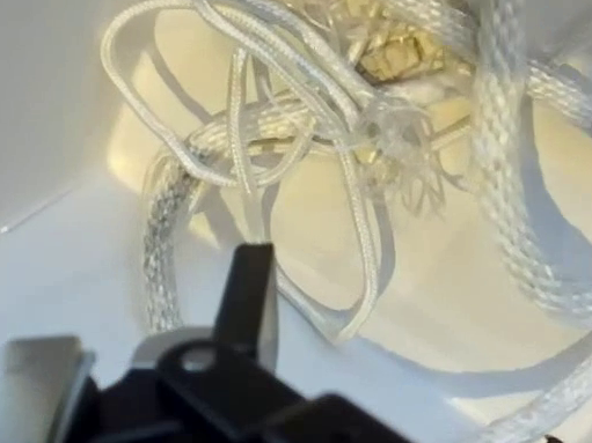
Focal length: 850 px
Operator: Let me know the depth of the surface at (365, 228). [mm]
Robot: Close to 384 mm.
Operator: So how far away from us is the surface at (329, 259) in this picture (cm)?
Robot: Roughly 39.9 cm.
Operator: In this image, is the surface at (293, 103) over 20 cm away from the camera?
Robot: Yes.
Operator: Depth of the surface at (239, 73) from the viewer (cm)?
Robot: Estimated at 37.3 cm.
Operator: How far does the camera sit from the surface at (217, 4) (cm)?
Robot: 35.6 cm from the camera.
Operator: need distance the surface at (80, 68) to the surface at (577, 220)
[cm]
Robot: They're about 22.0 cm apart.
